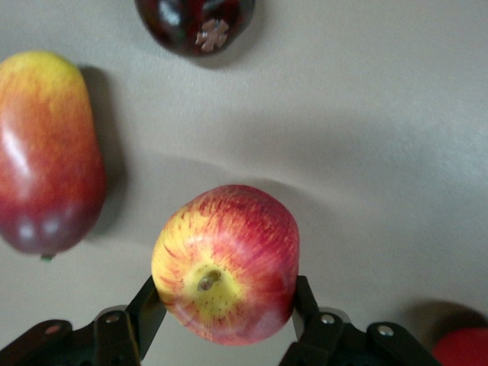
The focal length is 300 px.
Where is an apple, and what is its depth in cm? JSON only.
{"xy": [224, 264], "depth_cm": 12.3}
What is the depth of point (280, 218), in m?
0.136
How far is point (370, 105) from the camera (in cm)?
18.5
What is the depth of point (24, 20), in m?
0.186
